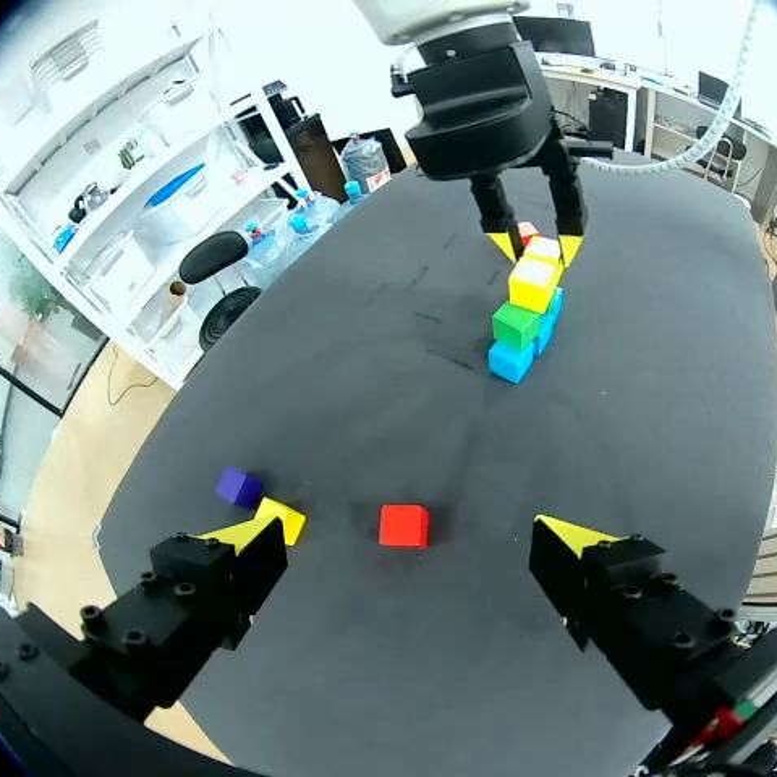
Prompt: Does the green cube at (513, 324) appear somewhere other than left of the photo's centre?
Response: Yes

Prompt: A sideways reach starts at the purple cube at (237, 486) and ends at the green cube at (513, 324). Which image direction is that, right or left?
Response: Right

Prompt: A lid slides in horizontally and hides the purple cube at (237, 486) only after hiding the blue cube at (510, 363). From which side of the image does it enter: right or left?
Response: Right

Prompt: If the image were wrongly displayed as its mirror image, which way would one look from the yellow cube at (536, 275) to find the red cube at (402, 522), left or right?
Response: Right

